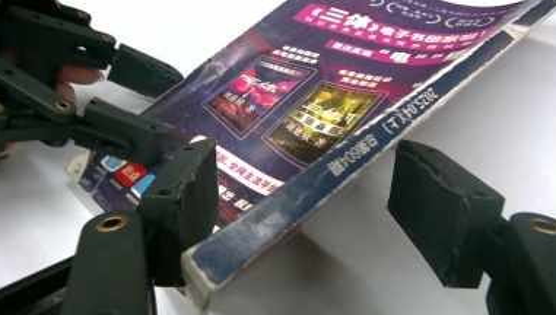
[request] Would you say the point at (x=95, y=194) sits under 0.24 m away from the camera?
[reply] yes
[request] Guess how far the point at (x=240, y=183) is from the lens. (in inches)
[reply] approx. 5.9 in
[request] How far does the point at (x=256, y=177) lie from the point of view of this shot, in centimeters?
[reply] approx. 15.2 cm
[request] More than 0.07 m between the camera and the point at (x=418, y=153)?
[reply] yes
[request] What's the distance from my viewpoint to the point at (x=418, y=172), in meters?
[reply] approx. 0.088 m
